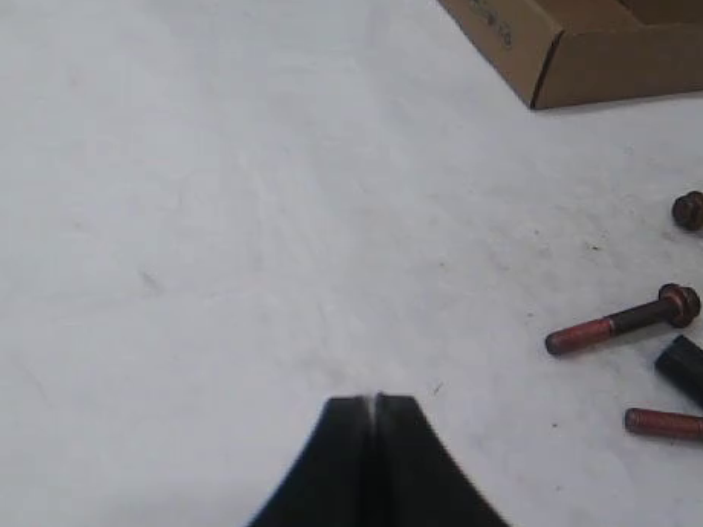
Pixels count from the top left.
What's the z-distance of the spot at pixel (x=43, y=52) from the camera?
40.5 cm
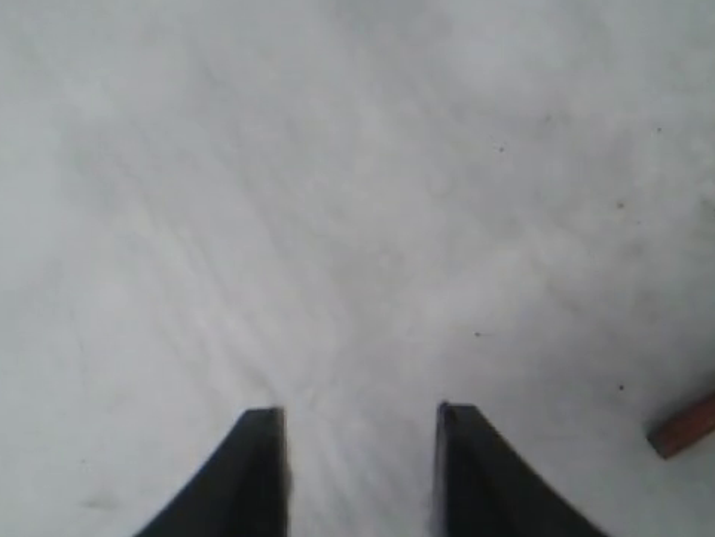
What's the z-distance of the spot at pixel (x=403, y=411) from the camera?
22.8 cm
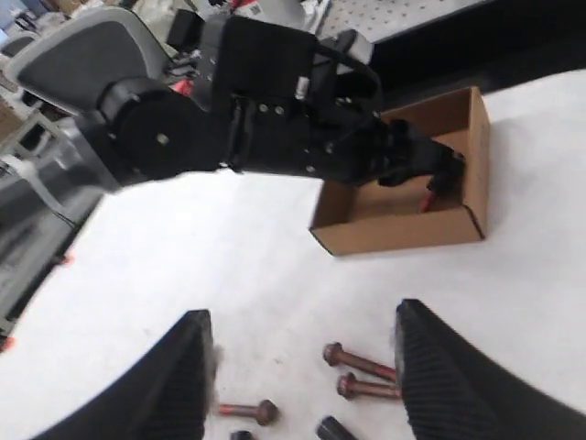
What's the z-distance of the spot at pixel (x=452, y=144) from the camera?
45.1 cm
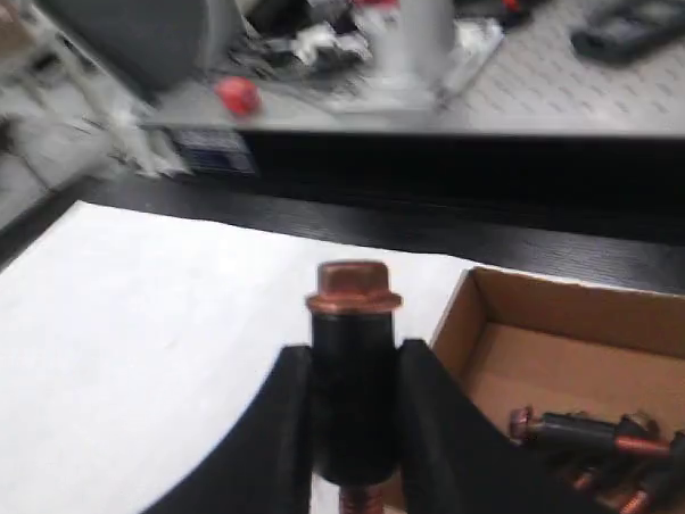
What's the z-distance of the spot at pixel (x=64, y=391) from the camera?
46.5 cm
